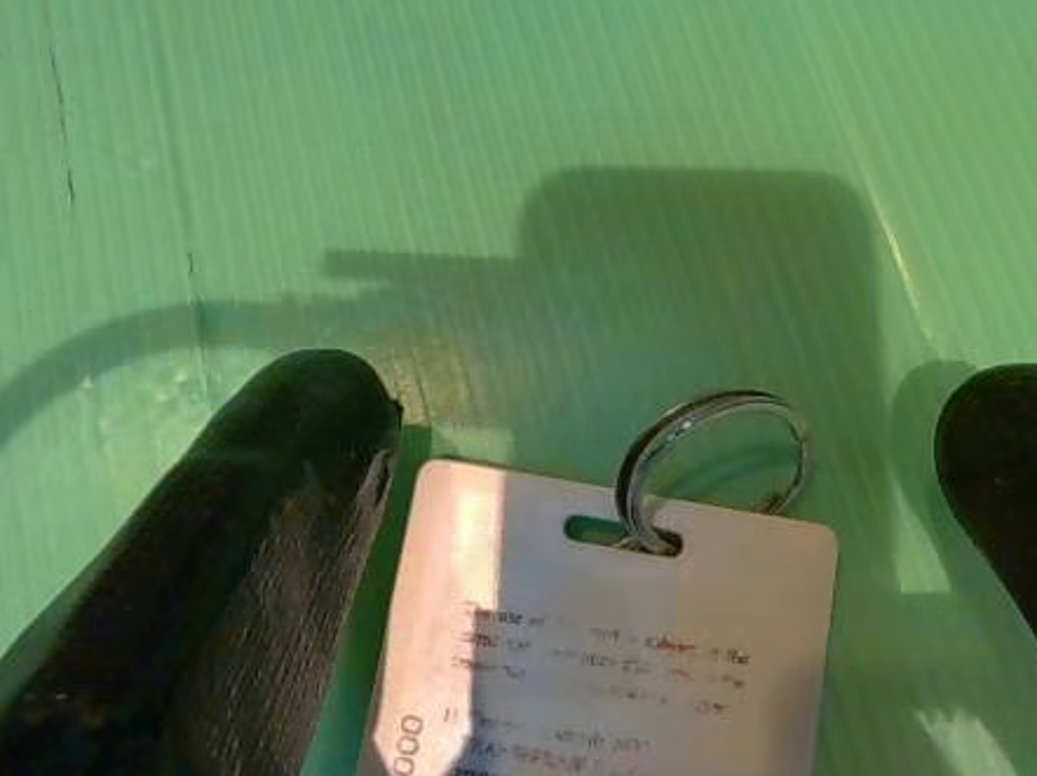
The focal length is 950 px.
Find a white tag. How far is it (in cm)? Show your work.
Location: (604, 718)
Endpoints: (378, 690), (810, 764)
Span in pixels = sqrt((810 - 378)**2 + (764 - 690)**2) = 438 px
Physical span ~ 4.5 cm
Distance = focal length * physical span / span in pixels = 950 * 4.5 / 438 = 9.8 cm
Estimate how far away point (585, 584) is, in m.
0.101
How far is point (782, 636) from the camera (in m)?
0.100
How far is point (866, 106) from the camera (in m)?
0.131
